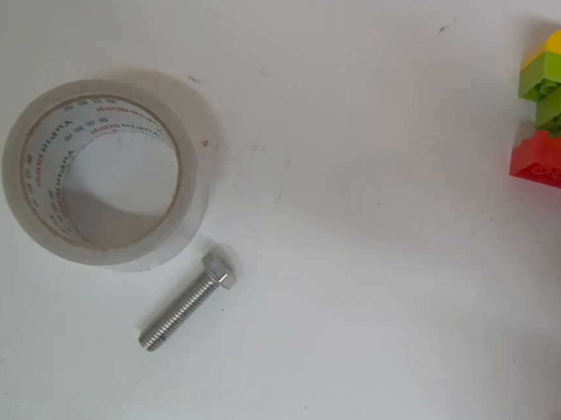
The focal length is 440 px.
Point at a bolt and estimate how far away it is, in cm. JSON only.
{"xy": [218, 274], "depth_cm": 25.7}
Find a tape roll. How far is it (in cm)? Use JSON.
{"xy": [92, 110], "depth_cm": 24.7}
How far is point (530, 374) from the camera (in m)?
0.31
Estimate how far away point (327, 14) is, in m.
0.31
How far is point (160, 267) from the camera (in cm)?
27.3
